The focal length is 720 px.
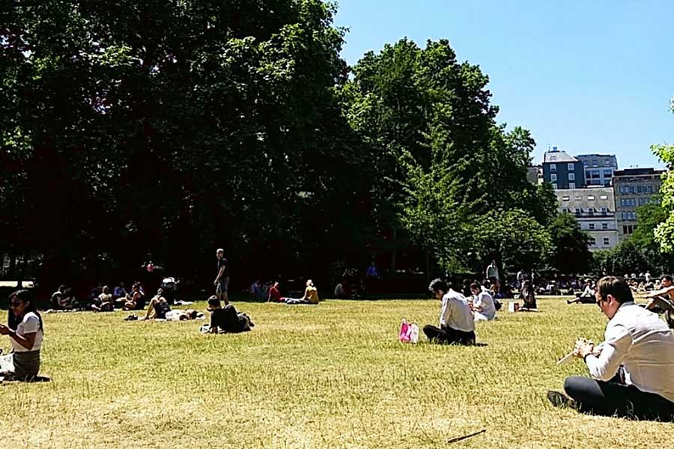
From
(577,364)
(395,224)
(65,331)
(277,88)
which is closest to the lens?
(577,364)

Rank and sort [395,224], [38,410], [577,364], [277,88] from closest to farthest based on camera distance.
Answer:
[38,410] < [577,364] < [277,88] < [395,224]

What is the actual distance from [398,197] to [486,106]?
46.7ft

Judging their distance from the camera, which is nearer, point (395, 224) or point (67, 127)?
point (67, 127)

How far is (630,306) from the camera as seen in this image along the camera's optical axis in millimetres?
6922

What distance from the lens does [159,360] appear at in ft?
38.2

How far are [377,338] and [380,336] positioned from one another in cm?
47

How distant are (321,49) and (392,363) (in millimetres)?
24262

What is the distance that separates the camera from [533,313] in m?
23.5

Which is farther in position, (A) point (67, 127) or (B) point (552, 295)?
(B) point (552, 295)

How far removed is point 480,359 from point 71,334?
372 inches

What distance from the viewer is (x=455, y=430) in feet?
22.0

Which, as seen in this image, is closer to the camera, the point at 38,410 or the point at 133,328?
the point at 38,410

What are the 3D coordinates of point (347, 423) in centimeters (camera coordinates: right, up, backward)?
(11, -194, -704)

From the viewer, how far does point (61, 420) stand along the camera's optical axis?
7.26m

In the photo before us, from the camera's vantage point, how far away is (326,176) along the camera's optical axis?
124ft

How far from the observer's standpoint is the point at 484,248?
44.8 m

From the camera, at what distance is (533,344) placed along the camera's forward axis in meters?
13.5

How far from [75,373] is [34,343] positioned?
858 mm

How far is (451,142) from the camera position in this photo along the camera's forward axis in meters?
39.9

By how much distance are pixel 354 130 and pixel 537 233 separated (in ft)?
49.0

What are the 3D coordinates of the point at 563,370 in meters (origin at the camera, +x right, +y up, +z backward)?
(3.21, -2.06, -10.20)

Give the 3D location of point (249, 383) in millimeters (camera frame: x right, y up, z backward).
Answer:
(-1139, -2060, -9320)
